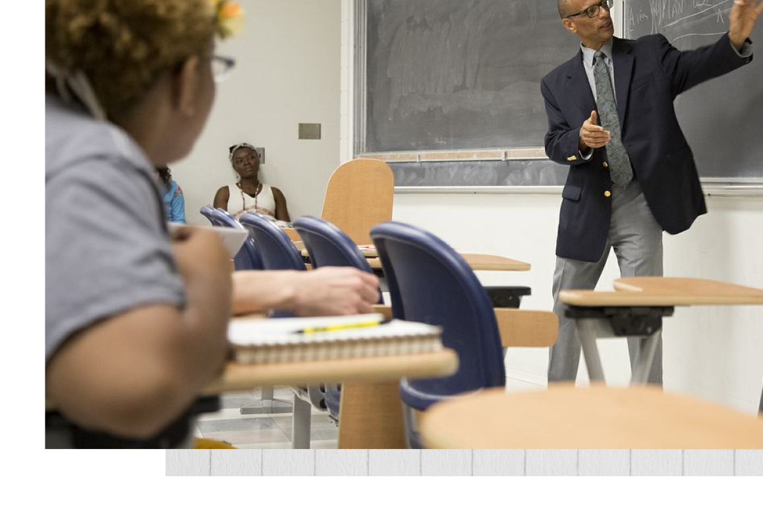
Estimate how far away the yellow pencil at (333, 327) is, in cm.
131.2
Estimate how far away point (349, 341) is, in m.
1.201
